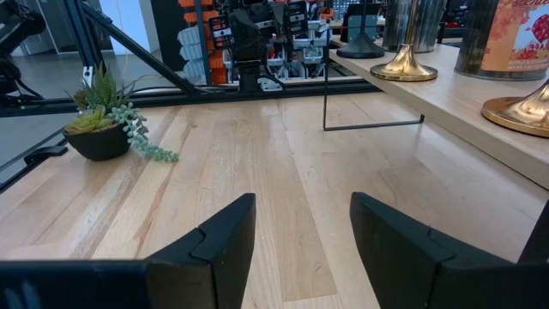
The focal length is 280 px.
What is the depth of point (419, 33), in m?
0.395
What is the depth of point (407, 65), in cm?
27.9
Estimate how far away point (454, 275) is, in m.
0.053
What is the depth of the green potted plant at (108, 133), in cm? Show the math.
Physical size ~ 11.0 cm
Edge pixels: (80, 152), (138, 113)
Apparent size = sqrt((138 - 80)**2 + (152 - 113)**2) = 70 px
Distance = focal length * physical size / apparent size = 280 * 11.0 / 70 = 44.0 cm
